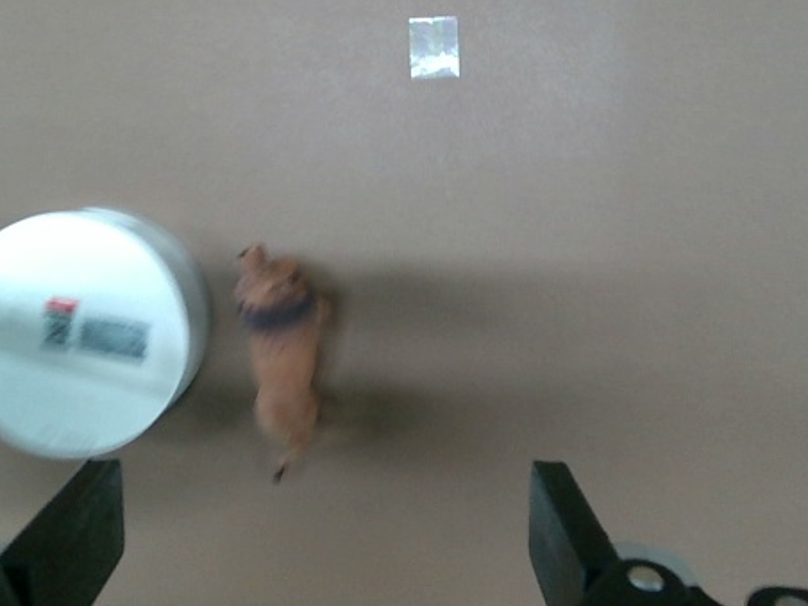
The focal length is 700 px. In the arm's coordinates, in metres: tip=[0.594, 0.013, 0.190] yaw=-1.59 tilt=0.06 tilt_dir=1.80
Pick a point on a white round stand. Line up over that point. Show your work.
White round stand: at (72, 335)
Spot straight below the gripper: (372, 298)
Gap right in the picture ~ -0.145 m
Gap up in the picture ~ -0.011 m
Picture right, in the arm's axes = (cos(yaw), sin(yaw)) = (cos(-1.59), sin(-1.59)) = (-0.019, -1.000)
Picture up, in the arm's axes = (-sin(yaw), cos(yaw)) = (1.000, -0.019)
Move = gap right * picture right + gap up * picture up = -0.145 * (-0.019, -1.000) + (-0.011) * (1.000, -0.019) = (-0.008, 0.145) m
Goal = tip + move = (0.594, 0.013) + (-0.008, 0.145) = (0.586, 0.158) m
Distance to move = sqrt((-0.008)**2 + 0.145**2) = 0.145 m
Lined up before the move (within 0.02 m)? 0.145 >= 0.02, so no
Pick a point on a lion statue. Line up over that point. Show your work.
Lion statue: at (281, 356)
Spot straight below the gripper: (372, 298)
Gap right in the picture ~ -0.038 m
Gap up in the picture ~ -0.014 m
Picture right, in the arm's axes = (cos(yaw), sin(yaw)) = (cos(-1.59), sin(-1.59)) = (-0.019, -1.000)
Picture up, in the arm's axes = (-sin(yaw), cos(yaw)) = (1.000, -0.019)
Move = gap right * picture right + gap up * picture up = -0.038 * (-0.019, -1.000) + (-0.014) * (1.000, -0.019) = (-0.013, 0.038) m
Goal = tip + move = (0.594, 0.013) + (-0.013, 0.038) = (0.581, 0.051) m
Distance to move = sqrt((-0.013)**2 + 0.038**2) = 0.040 m
Lined up before the move (within 0.02 m)? 0.040 >= 0.02, so no
